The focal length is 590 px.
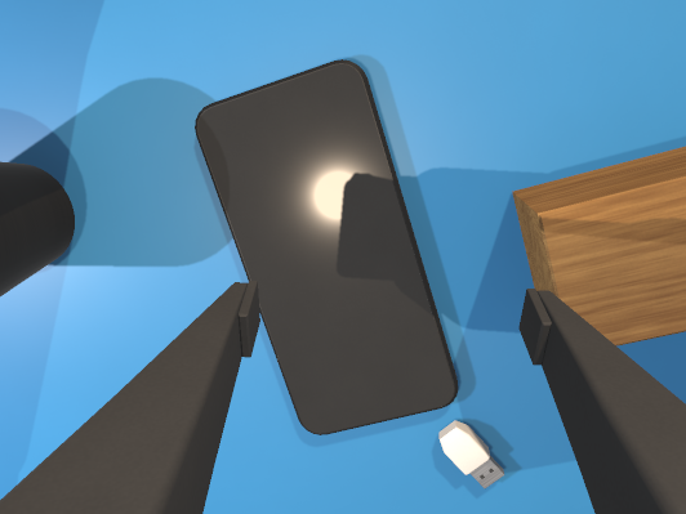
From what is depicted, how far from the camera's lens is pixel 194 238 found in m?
0.27

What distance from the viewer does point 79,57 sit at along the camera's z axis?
260mm

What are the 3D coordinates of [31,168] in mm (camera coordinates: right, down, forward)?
(-140, -40, 268)

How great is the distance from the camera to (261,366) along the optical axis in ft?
0.93

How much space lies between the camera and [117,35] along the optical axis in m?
0.26

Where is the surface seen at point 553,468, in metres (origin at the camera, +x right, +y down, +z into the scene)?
(0.099, 0.099, 0.276)

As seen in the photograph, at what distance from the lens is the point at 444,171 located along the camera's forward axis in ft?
0.82

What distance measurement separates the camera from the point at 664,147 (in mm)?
237

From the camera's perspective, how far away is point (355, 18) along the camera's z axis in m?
0.24

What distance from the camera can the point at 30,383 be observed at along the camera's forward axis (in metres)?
0.30

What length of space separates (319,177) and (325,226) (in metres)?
0.02
